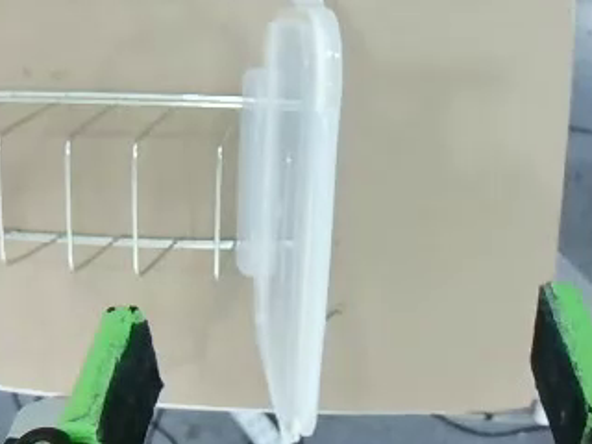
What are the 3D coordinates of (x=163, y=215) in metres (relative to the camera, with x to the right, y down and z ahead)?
(-0.082, -0.003, 0.413)

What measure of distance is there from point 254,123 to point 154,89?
0.065 m

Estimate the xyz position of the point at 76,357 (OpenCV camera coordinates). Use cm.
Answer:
(-15.1, 9.6, 44.6)

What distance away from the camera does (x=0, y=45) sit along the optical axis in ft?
1.280

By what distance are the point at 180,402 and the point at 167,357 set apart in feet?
0.114

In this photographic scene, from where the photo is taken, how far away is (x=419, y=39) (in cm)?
37.8

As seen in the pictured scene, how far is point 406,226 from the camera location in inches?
16.15

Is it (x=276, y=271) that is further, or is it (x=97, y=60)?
(x=97, y=60)

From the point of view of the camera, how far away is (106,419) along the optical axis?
10.8 cm

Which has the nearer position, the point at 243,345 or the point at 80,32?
the point at 80,32

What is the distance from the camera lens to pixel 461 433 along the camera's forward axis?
4.788 feet

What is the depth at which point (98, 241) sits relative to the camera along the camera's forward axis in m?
0.417

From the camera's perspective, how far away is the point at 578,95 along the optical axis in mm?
1238

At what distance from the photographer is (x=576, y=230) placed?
1.309 meters

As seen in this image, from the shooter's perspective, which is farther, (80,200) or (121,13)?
(80,200)

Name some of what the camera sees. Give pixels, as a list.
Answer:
- wire rack (19, 185)
- spare lid (296, 217)

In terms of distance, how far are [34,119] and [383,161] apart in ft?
0.720

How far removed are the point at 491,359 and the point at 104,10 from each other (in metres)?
0.333
